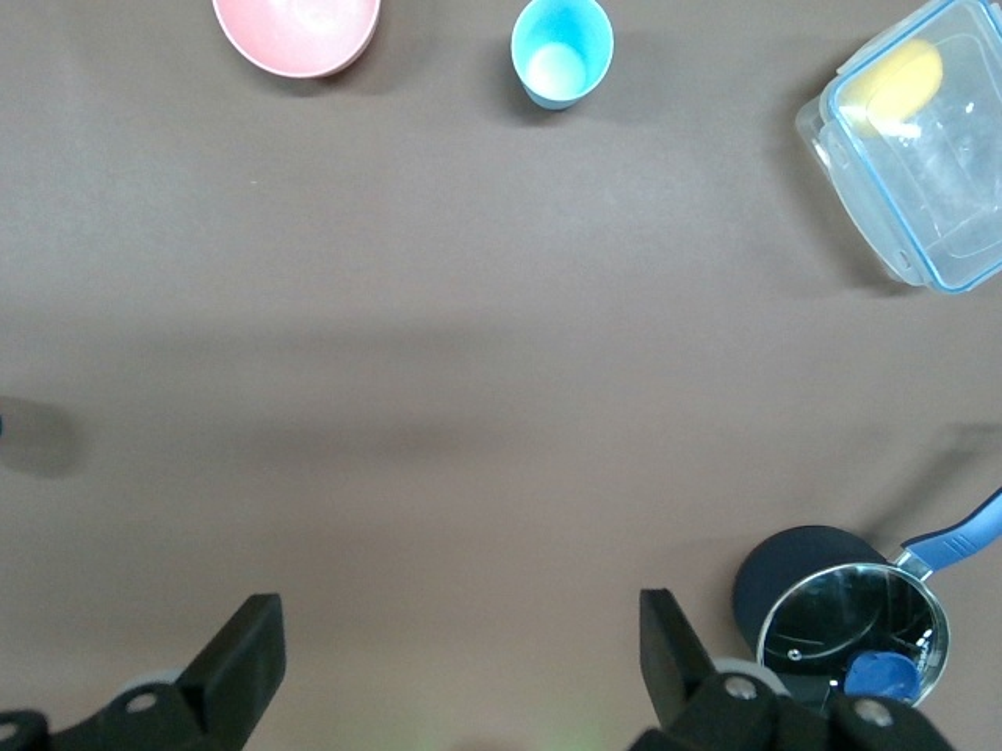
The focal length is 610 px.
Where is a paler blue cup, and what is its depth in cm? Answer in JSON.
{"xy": [561, 38], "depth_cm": 51.1}
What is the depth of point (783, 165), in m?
0.536
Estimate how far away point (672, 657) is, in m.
0.120
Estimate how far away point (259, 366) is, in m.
0.589
